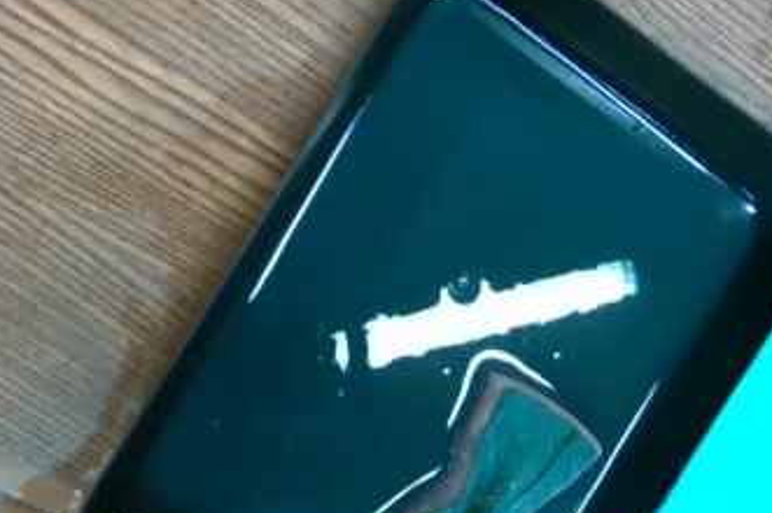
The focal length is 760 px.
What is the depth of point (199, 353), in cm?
29.4
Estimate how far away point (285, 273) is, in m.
0.299
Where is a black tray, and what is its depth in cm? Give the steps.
Pixel: (528, 255)
Edges: (258, 229), (668, 488)
Span in the image = √((668 - 258)² + (488 - 229)²) = 485 px
Actual span ≈ 19.3 cm
Depth = focal length × actual span / span in the image = 760 × 19.3 / 485 = 30.2 cm
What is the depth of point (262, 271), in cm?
29.7
